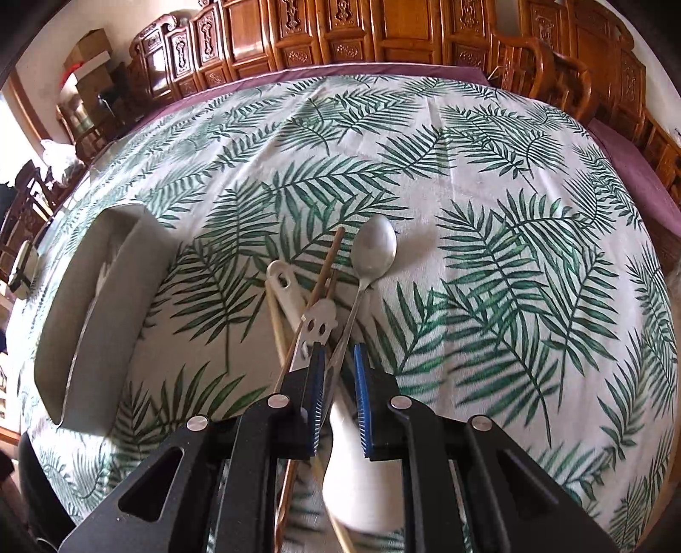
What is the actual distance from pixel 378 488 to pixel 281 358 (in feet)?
0.295

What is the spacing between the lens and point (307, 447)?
6.5cm

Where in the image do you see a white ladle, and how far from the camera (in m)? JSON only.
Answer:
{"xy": [353, 480], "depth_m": 0.094}

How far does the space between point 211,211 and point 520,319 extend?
270mm

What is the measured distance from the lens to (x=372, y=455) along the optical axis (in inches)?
2.61

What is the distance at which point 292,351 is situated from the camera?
143 mm

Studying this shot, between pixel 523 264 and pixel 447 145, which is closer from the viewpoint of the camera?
pixel 523 264

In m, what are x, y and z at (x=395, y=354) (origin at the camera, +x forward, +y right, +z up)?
(0.141, 0.032, -0.038)

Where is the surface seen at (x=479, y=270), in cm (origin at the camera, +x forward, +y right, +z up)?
(15.7, 9.3, 1.1)

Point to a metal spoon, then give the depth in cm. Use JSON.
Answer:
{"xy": [374, 251], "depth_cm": 16.6}

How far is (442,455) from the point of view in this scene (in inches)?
2.18

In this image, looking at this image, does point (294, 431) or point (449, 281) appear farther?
point (449, 281)

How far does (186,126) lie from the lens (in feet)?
1.265

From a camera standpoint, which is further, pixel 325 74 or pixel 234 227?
pixel 325 74

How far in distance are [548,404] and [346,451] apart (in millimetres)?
123

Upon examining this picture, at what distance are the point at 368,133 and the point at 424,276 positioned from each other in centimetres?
18.5

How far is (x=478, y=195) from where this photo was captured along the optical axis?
0.188 metres

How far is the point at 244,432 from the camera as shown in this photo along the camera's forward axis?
0.209 feet

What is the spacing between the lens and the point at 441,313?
148mm
